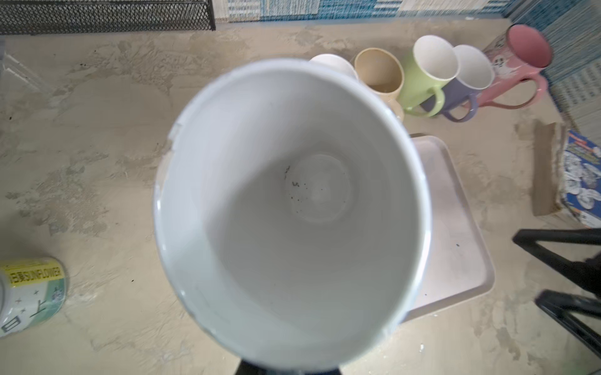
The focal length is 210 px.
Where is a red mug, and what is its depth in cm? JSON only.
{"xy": [518, 53], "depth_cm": 35.5}
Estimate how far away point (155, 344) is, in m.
0.283
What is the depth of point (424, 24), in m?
0.457
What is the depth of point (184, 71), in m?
0.358
